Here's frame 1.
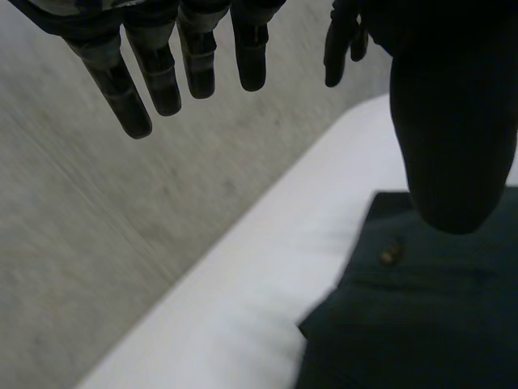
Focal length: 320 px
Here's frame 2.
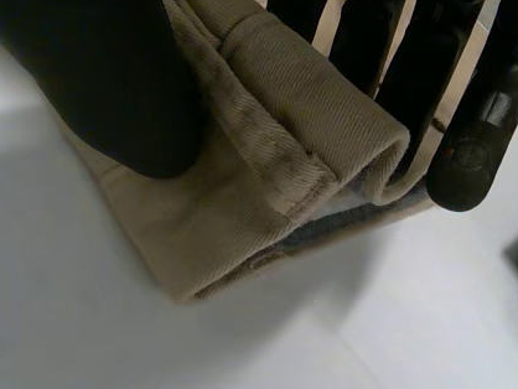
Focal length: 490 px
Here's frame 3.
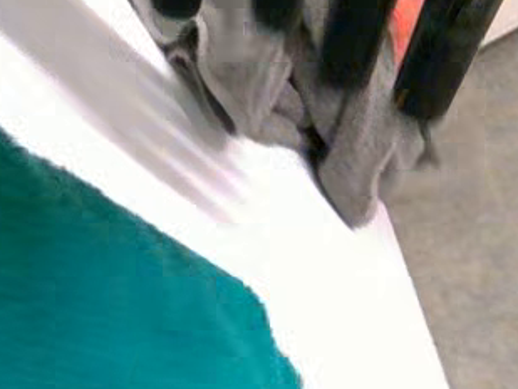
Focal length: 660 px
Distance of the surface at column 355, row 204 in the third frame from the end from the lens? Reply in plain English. Somewhere near 44.3 cm.
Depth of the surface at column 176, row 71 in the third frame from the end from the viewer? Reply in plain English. It's 62.9 cm away.
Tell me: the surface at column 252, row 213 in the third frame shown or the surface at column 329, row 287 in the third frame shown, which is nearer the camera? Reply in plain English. It's the surface at column 252, row 213 in the third frame shown.
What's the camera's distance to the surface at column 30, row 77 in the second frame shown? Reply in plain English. Roughly 14.3 cm from the viewpoint.
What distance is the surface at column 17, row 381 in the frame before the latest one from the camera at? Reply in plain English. It's about 9.8 cm away.
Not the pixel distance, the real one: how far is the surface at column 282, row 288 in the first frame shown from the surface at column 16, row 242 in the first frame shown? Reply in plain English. About 41.2 cm.
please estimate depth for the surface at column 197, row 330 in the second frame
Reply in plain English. Somewhere near 12.2 cm.
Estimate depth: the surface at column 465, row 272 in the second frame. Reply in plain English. Approximately 20.1 cm.
